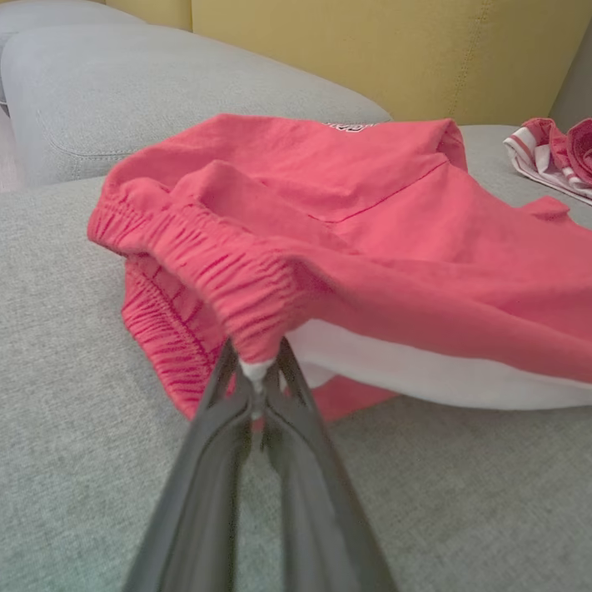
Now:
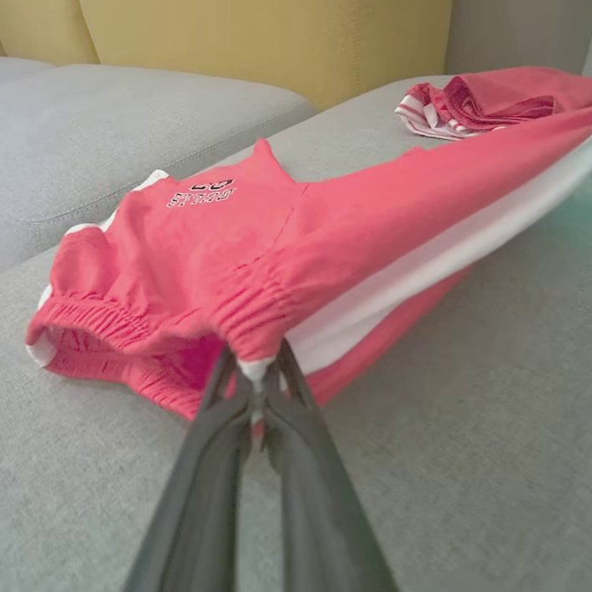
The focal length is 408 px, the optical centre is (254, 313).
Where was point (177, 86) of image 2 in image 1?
[264, 68]
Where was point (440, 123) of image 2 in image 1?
[550, 169]
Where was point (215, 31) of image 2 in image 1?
[317, 26]
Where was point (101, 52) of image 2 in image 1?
[197, 21]
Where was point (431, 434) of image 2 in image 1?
[499, 545]
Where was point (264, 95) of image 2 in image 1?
[350, 100]
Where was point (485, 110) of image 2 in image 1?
out of view
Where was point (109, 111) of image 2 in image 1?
[187, 71]
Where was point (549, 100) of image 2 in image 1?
out of view
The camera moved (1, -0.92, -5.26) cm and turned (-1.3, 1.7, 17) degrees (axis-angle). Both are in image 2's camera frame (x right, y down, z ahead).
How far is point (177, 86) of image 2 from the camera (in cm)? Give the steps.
In image 1: (264, 68)
Lens distortion: small
With the camera's turn undone = (264, 68) rotated by (1.3, -1.7, -17) degrees = (178, 65)
Parallax in y = 65 − 86 = -21 px
Pixels from centre = 65 − 313 = -248 px
Depth = (focal length × move down − pixels from centre × move ahead) ÷ parallax = (408 × (-0.92) − (-248) × (-5.26)) ÷ (-21) = (-375.36 − 1304.48) ÷ (-21) = -1679.84 ÷ (-21) = 80.0 cm
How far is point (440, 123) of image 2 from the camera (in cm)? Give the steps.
In image 1: (550, 169)
Lens distortion: too large to triangulate
Estimated depth ≈ 38.0 cm
